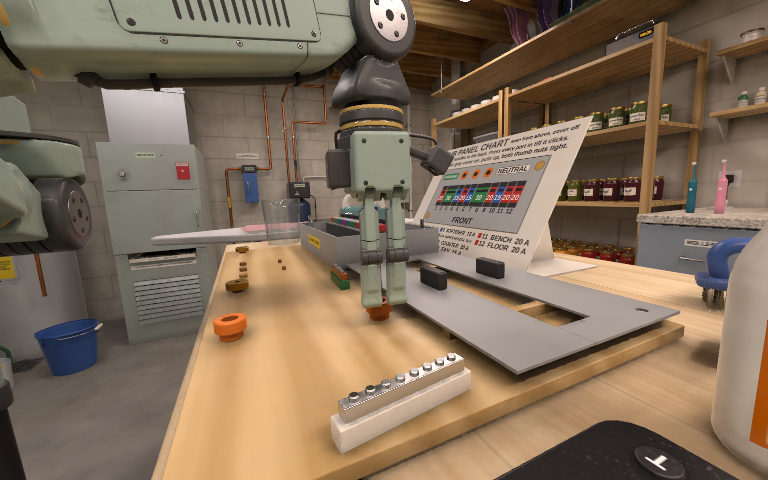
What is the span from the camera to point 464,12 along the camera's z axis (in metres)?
2.334

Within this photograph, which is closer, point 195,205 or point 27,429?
point 27,429

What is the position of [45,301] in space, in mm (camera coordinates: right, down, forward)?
(-2325, 422, 2112)

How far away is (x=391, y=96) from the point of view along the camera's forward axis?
28.1cm

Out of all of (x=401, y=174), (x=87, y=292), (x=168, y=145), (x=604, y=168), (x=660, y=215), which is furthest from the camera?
(x=87, y=292)

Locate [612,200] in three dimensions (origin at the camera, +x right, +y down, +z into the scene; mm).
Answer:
(1290, -223, 1736)

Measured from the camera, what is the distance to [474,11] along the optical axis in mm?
2370

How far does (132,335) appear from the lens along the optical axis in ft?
7.283

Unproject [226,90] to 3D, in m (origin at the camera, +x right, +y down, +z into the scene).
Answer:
(-1.468, -1.393, 2.865)

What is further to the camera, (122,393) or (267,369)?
(122,393)

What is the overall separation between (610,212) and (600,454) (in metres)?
2.347

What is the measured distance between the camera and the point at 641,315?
0.922 feet

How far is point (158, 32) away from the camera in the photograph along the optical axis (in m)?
0.184

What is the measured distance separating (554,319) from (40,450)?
2052 mm

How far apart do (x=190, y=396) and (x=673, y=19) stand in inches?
101.06

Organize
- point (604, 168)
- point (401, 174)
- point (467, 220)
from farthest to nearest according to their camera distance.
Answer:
point (604, 168) → point (467, 220) → point (401, 174)

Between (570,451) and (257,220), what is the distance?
10.737ft

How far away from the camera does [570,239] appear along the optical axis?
7.516ft

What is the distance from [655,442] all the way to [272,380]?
9.14 inches

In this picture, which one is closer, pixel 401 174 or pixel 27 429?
pixel 401 174

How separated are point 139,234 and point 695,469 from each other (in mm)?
2747

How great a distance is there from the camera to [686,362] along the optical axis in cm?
25.7

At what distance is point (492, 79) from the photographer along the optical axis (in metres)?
2.564
